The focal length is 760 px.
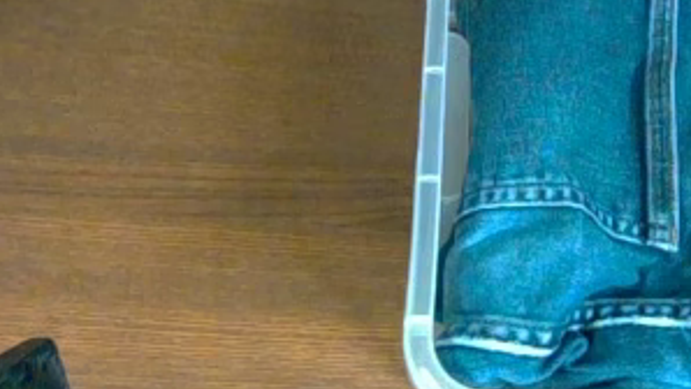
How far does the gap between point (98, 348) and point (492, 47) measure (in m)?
0.247

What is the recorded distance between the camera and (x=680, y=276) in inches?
11.88

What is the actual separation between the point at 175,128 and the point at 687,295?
29.4 centimetres

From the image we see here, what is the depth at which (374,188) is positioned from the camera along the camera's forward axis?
0.445 m

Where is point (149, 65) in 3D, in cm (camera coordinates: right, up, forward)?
(-11.6, 7.8, 46.4)

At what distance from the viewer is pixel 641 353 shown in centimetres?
28.4

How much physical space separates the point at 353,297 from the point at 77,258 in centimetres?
14.6

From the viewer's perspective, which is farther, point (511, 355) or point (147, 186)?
point (147, 186)

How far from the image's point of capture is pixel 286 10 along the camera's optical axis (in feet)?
1.588

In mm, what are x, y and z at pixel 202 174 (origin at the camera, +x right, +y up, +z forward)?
(-79, 12, 442)

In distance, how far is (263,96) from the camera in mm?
462

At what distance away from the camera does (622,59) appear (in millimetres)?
331

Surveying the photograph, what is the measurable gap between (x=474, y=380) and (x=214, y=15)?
0.981 ft

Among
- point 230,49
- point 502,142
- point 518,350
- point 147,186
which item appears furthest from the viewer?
point 230,49

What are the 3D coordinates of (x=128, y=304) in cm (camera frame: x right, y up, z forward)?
(-11.0, -5.5, 41.4)

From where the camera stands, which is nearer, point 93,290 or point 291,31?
point 93,290

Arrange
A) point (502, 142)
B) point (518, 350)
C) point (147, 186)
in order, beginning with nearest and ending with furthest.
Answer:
1. point (518, 350)
2. point (502, 142)
3. point (147, 186)

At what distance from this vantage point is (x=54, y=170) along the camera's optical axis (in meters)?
0.437

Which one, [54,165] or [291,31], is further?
[291,31]

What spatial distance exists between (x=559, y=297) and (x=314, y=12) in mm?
274

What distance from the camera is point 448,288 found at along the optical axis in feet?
0.990

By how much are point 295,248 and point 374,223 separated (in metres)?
0.046

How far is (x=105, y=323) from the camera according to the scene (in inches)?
16.14
